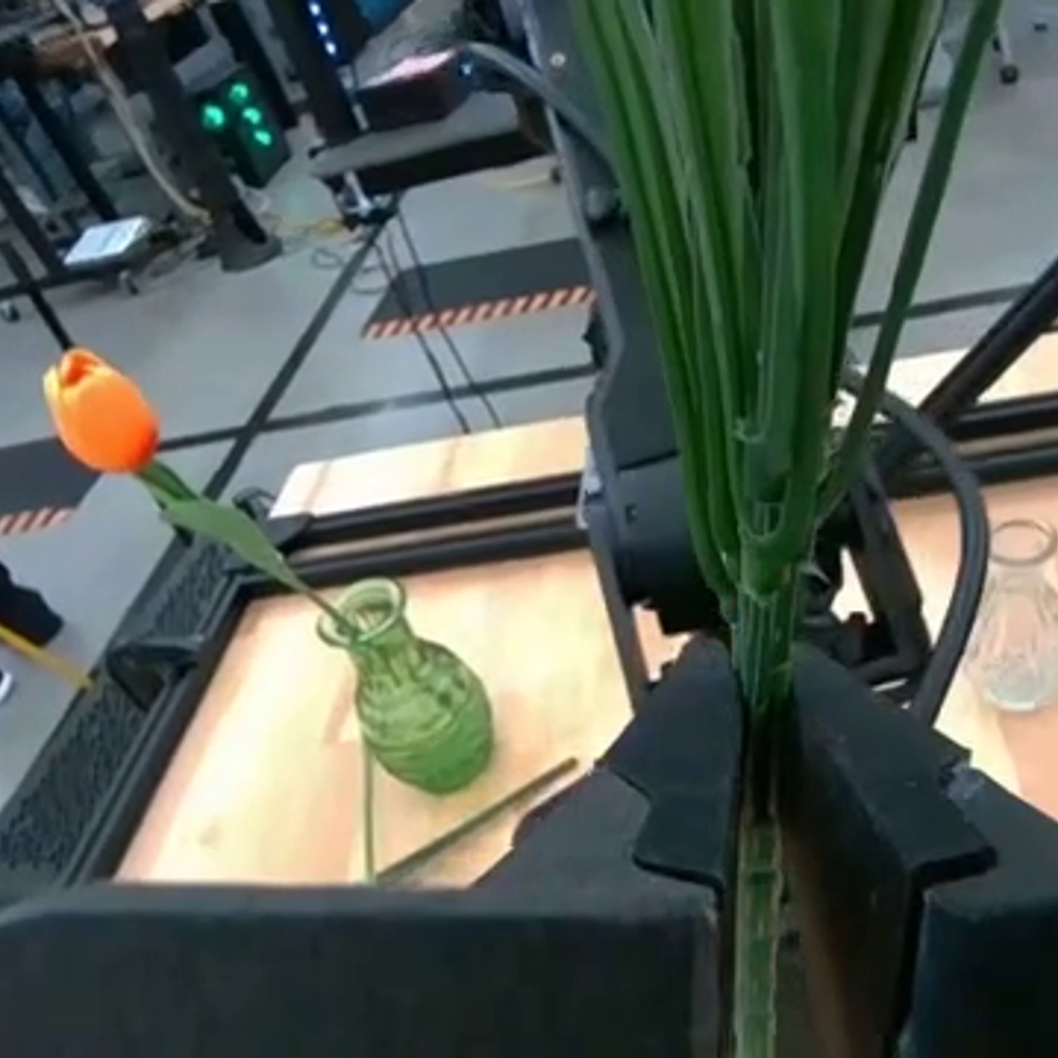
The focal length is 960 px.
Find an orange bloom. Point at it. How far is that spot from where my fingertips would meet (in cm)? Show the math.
Where the fingertips would meet: at (754, 705), depth ≈ 11.0 cm
Orange bloom: at (101, 407), depth ≈ 34.7 cm
Forward = object depth - fingertip depth = 34.7 - 11.0 = 23.7 cm
Right of the fingertips ≈ -21.8 cm
Down from the fingertips ≈ -6.7 cm
Total distance = √(forward² + right² + down²) = √(23.7² + (-21.8)² + (-6.7)²) = 32.9 cm
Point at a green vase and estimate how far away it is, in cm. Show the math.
Location: (427, 718)
Opposite edges: (363, 726), (449, 651)
Size in pixels = √((449 - 363)² + (726 - 651)²) = 114 px
Physical size ≈ 6.3 cm
Depth = focal length × physical size / size in pixels = 960 × 6.3 / 114 = 53.1 cm
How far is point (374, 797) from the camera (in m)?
0.579
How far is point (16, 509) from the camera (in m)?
2.778
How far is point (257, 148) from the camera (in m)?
4.258
